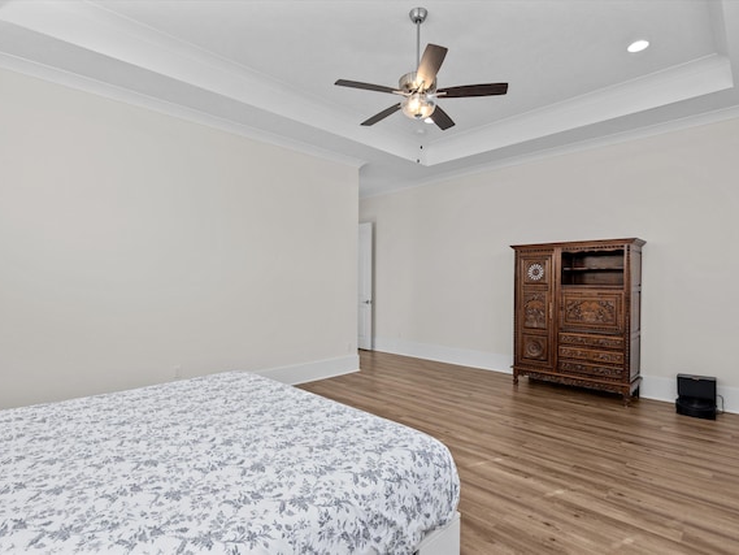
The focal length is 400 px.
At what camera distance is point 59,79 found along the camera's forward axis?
324 cm

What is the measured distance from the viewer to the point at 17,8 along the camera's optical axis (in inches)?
105

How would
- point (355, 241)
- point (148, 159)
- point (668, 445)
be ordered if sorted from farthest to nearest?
point (355, 241), point (148, 159), point (668, 445)

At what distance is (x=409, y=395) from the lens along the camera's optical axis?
14.2ft

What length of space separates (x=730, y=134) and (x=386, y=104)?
11.3 ft

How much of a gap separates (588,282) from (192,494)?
470 cm

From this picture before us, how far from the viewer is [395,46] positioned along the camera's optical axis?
10.6 feet

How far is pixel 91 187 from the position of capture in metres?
3.39

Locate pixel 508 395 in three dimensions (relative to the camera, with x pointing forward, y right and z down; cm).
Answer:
(432, 153, 130)

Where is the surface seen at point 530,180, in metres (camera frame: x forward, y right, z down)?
(5.24, 2.15, -1.30)

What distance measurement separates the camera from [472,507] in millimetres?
2214

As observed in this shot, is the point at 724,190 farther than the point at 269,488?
Yes

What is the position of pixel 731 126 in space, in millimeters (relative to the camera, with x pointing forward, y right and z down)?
(3852, 3590, -1493)

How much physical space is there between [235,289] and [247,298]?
0.56ft

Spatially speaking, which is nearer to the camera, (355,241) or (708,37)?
(708,37)

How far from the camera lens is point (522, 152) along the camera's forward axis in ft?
16.7

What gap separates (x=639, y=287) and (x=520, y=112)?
2385 millimetres

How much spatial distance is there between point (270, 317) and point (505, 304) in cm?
313

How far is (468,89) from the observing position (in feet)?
8.80

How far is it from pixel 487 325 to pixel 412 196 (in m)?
2.49

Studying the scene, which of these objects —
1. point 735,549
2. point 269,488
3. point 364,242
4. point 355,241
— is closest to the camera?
point 269,488

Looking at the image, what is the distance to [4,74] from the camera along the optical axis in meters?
3.04

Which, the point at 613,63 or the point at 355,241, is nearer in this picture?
the point at 613,63
